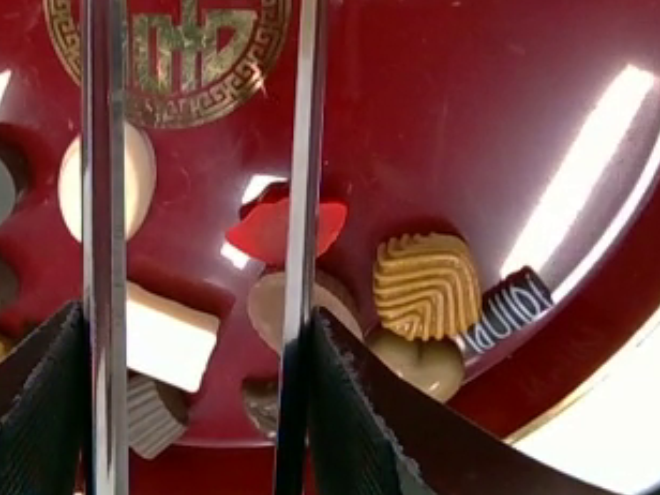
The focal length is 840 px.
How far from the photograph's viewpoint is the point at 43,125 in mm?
237

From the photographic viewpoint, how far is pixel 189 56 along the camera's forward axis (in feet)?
0.745

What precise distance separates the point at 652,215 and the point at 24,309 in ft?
0.602

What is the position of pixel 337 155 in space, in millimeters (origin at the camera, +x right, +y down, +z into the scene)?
(2, -26, 234)

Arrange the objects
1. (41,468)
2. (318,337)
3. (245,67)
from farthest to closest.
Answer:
1. (245,67)
2. (318,337)
3. (41,468)

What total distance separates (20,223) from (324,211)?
95 millimetres

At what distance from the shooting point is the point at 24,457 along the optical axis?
0.086m

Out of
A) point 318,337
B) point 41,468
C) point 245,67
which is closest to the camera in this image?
point 41,468

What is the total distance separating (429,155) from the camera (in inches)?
9.17

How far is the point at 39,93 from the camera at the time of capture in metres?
0.234

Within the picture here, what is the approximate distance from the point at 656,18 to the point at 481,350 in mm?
97

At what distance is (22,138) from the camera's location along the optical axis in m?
0.239

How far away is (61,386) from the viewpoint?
0.351 ft

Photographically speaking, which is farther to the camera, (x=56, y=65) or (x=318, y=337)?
(x=56, y=65)

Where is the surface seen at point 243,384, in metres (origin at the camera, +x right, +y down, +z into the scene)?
(-0.027, 0.042, 0.258)

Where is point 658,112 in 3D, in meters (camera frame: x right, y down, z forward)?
(0.083, -0.034, 0.225)

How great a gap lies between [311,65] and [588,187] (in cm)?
8.0

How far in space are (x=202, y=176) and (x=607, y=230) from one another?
111 mm

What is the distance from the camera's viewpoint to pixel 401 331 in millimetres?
233

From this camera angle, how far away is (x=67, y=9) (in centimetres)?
22.5

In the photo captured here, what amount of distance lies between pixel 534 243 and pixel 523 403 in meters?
0.044

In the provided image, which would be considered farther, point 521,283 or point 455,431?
point 521,283

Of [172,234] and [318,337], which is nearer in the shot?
[318,337]
